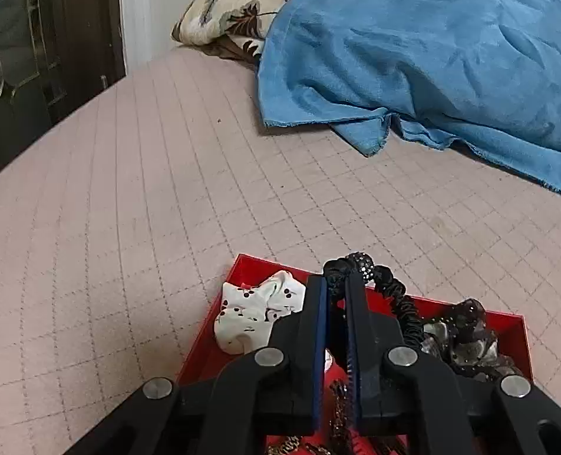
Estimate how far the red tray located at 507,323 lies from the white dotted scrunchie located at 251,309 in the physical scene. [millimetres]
About 201 millimetres, straight-line.
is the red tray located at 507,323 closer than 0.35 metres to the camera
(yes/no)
Yes.
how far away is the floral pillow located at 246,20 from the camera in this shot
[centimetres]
It's about 54.9 centimetres away.
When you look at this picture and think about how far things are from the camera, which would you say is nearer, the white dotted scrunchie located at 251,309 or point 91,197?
The white dotted scrunchie located at 251,309.
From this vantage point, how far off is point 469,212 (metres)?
Looks like 0.380 metres.
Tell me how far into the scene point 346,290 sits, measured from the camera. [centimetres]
I'd estimate 11.2 centimetres.
